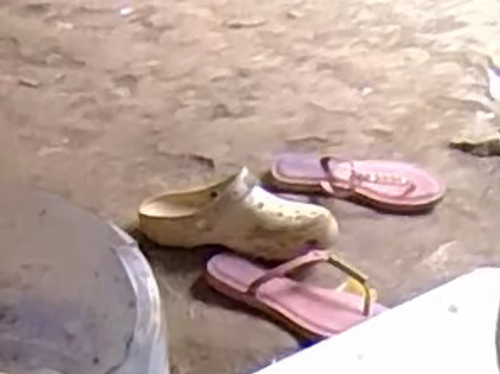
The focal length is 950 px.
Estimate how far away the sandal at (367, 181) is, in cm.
126.0
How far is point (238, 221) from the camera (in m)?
1.101
